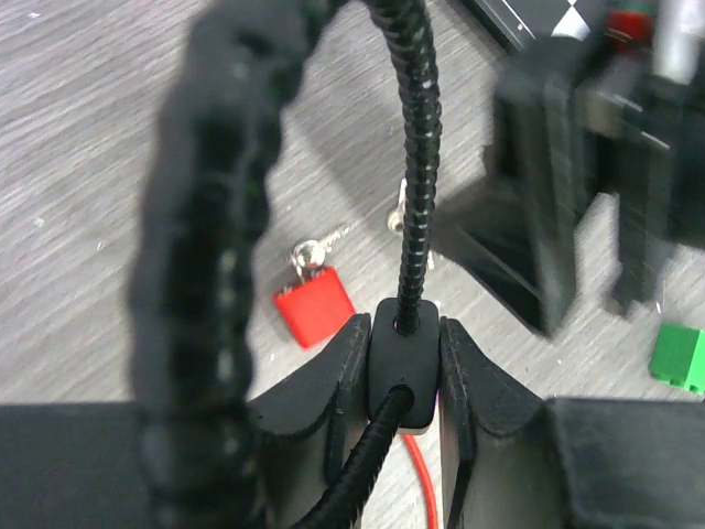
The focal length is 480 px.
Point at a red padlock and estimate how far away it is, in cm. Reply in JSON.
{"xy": [314, 303], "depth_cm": 23.7}
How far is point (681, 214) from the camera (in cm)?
12.7
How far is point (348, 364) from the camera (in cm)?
10.2
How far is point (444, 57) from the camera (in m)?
0.277
